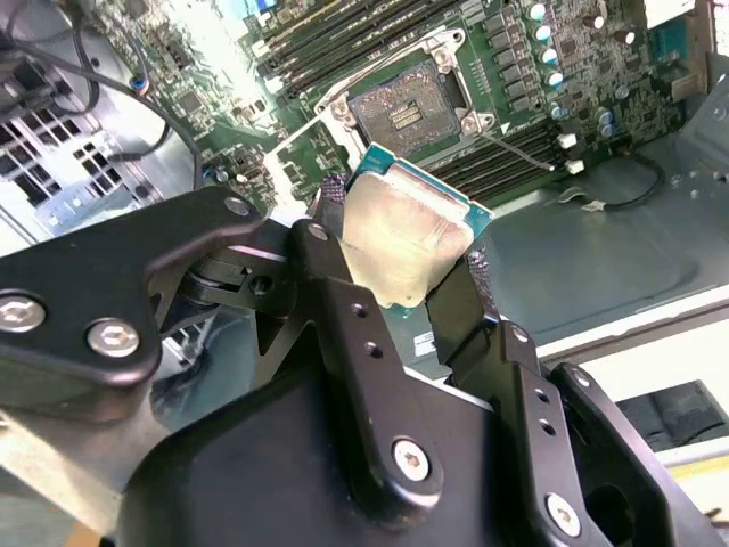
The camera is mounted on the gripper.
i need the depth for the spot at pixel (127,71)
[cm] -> Around 29.3 cm.
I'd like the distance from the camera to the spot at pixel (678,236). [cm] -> About 23.4 cm.
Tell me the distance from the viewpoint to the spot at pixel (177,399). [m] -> Its depth is about 0.337 m.
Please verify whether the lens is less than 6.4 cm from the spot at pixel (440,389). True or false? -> False
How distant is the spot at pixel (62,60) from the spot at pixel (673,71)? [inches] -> Roughly 14.2 in.
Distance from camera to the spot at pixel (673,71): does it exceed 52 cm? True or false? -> False
